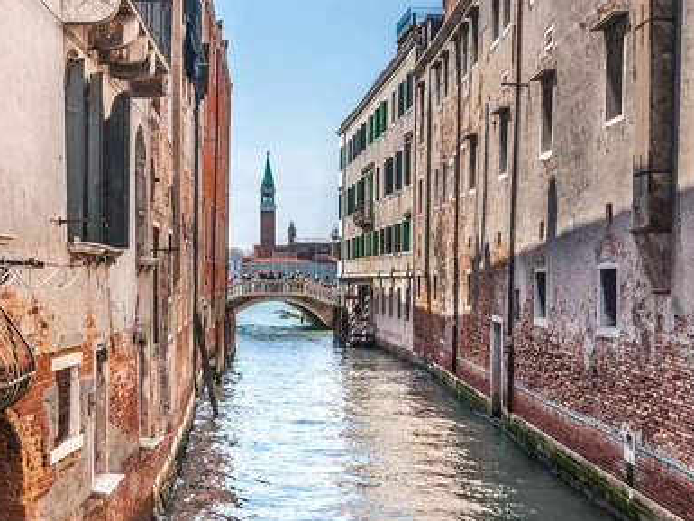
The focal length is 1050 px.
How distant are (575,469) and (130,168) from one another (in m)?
6.90

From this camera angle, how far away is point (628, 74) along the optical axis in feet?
37.8

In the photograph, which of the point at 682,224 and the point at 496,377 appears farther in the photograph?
the point at 496,377

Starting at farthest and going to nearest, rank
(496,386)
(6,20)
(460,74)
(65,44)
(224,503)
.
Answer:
(460,74)
(496,386)
(224,503)
(65,44)
(6,20)

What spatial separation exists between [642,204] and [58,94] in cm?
605

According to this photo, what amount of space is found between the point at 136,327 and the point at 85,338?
2668 mm

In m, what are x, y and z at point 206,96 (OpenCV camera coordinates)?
(-3.07, -3.58, 22.84)

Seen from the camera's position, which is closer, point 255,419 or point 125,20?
point 125,20

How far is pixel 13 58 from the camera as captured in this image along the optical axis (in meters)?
5.97

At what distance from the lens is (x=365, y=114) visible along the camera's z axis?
4152 cm

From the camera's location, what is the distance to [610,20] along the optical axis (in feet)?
39.3

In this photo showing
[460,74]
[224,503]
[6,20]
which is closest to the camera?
[6,20]

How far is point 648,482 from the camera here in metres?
10.6

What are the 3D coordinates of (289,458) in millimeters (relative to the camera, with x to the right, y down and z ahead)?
(-854, 2927, 15601)

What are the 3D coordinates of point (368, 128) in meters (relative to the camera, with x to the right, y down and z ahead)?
(0.82, -5.03, 40.26)

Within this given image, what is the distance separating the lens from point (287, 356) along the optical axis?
3392 centimetres

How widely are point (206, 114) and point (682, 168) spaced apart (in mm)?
15103

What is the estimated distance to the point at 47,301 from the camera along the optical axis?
6.69 m

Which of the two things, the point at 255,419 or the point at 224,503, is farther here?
the point at 255,419

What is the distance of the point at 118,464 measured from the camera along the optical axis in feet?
29.7

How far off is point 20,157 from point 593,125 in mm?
8394

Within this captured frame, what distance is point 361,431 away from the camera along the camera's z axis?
18101 mm

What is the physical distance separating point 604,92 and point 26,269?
8246mm
